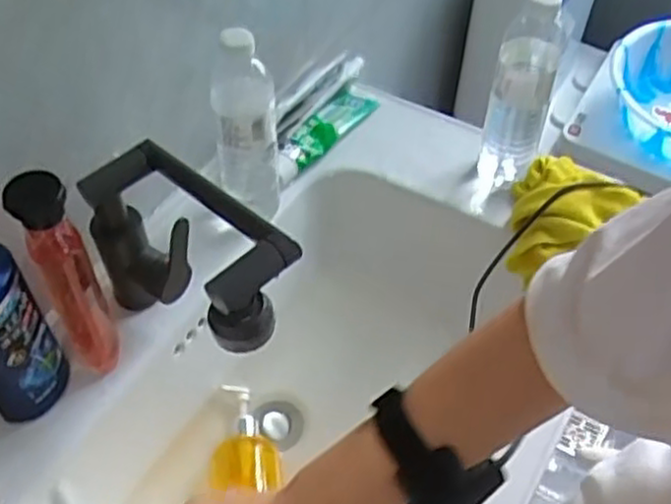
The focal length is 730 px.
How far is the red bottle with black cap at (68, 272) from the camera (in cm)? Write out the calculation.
Opposite edges: (21, 172), (116, 363)
Physical size ≈ 18.1 cm
Apparent size = √((116 - 21)² + (363 - 172)²) = 213 px
Depth = focal length · physical size / apparent size = 730 · 18.1 / 213 = 62.0 cm
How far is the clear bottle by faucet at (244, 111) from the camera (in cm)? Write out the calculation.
Opposite edges: (239, 27), (247, 207)
Physical size ≈ 18.2 cm
Apparent size = √((247 - 239)² + (207 - 27)²) = 180 px
Depth = focal length · physical size / apparent size = 730 · 18.2 / 180 = 73.8 cm
